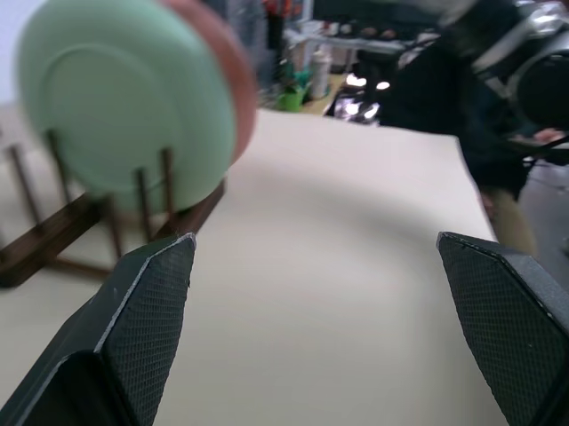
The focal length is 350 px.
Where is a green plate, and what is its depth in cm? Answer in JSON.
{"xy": [127, 84], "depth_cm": 26.5}
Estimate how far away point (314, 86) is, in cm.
119.0
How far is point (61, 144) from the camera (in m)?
0.306
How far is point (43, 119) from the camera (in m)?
0.297
